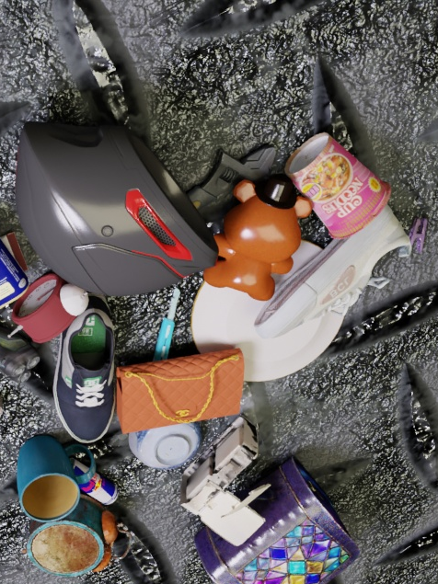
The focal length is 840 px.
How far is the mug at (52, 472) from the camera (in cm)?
118.3
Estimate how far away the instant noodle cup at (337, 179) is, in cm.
106.3
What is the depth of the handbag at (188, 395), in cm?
117.1
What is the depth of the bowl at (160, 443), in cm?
124.0
